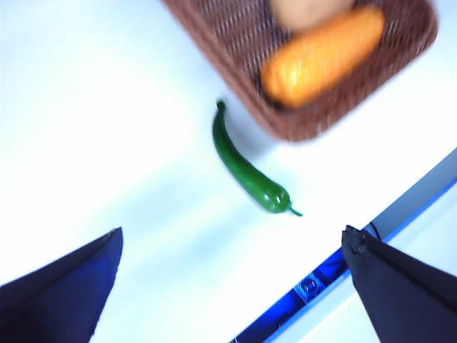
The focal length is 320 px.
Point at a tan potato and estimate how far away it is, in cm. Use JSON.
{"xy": [297, 16], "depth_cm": 32.3}
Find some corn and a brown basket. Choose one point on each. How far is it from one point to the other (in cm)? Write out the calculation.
Corn: pixel (310, 64), depth: about 29.0 cm
Brown basket: pixel (235, 31), depth: about 36.7 cm
Gap in the image plane: about 9.1 cm
Depth gap = 36.7 - 29.0 = 7.7 cm
Distance = sqrt(gap in the image plane^2 + depth gap^2) = sqrt(9.1^2 + 7.7^2) = 11.9 cm
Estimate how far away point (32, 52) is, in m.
0.424
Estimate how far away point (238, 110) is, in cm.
39.3
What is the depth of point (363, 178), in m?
0.378
